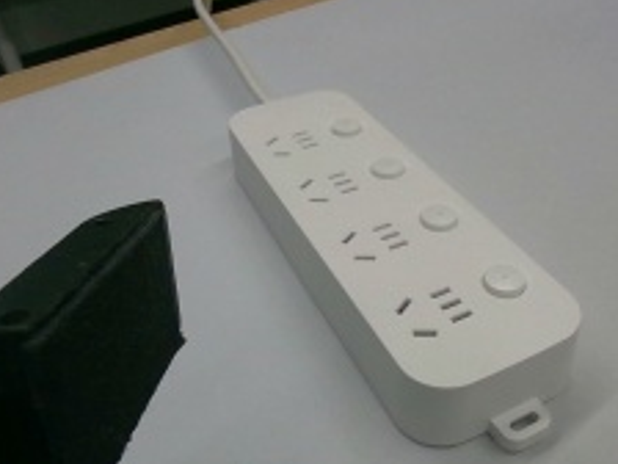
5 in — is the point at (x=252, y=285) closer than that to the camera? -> no
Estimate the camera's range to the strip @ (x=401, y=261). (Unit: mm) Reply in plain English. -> From the lens, the strip @ (x=401, y=261) is about 216 mm away.
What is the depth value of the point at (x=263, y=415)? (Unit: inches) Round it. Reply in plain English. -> The distance between the lens and the point at (x=263, y=415) is 8 in.
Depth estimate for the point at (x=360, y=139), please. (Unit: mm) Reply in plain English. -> The depth of the point at (x=360, y=139) is 288 mm.
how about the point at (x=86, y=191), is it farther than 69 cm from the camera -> no
